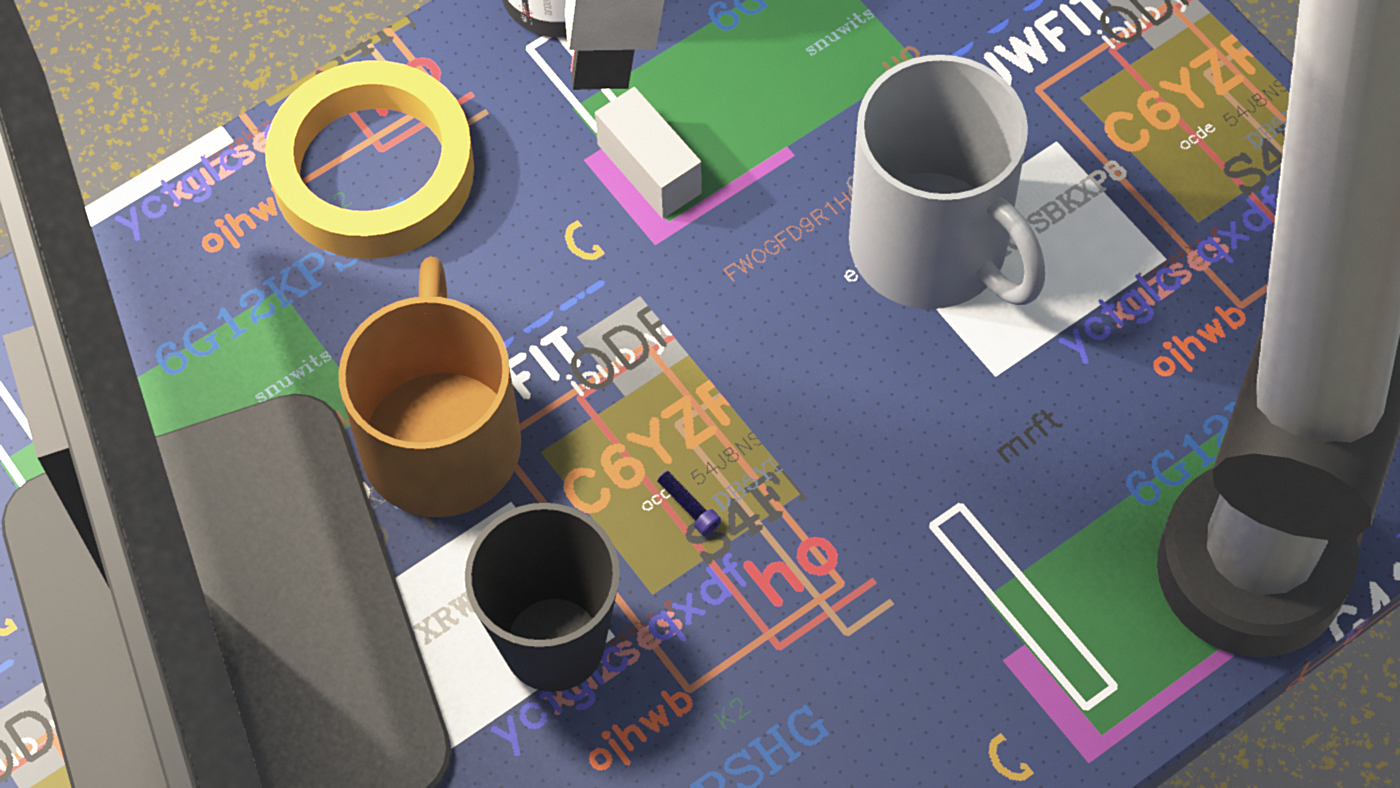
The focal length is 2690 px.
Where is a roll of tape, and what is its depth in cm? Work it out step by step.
Position in the image: (355, 96)
Edge pixels: (272, 184), (469, 135)
Size in the image = √((469 - 272)² + (184 - 135)²) = 203 px
True size ≈ 10.2 cm
Distance = focal length × true size / size in the image = 2690 × 10.2 / 203 = 135.2 cm
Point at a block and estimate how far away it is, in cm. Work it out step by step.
Position in the image: (648, 152)
Edge pixels: (607, 104), (690, 200)
Size in the image = √((690 - 607)² + (200 - 104)²) = 127 px
True size ≈ 6.4 cm
Distance = focal length × true size / size in the image = 2690 × 6.4 / 127 = 135.6 cm
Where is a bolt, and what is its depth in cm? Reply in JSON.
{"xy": [690, 504], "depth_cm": 129.0}
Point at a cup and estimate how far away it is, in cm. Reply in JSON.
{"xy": [545, 592], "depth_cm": 126.9}
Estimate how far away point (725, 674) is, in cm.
126.1
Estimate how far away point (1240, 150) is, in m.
1.385
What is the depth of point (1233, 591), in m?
1.239
